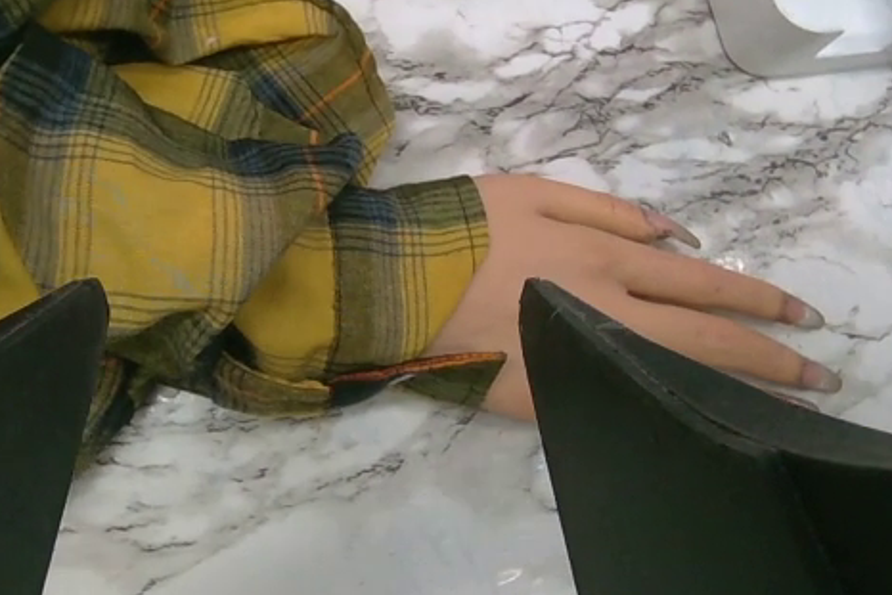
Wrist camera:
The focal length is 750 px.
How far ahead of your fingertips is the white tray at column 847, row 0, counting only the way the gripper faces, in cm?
19.3

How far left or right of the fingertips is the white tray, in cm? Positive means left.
-22.6

